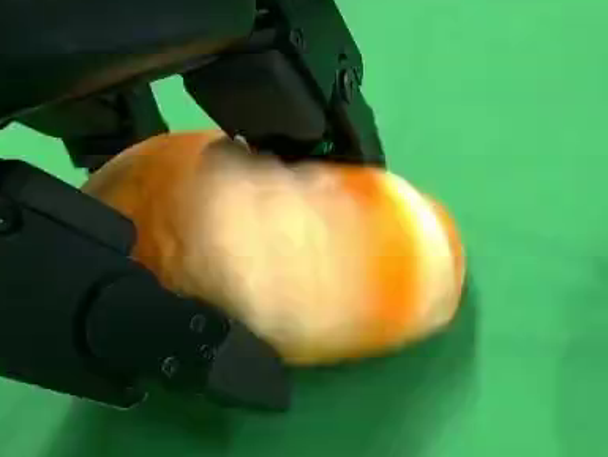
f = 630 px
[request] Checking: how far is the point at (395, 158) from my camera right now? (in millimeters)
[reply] 234mm
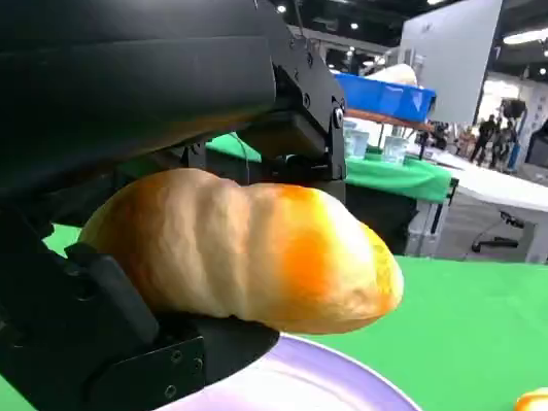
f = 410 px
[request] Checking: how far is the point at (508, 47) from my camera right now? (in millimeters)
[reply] 4386mm
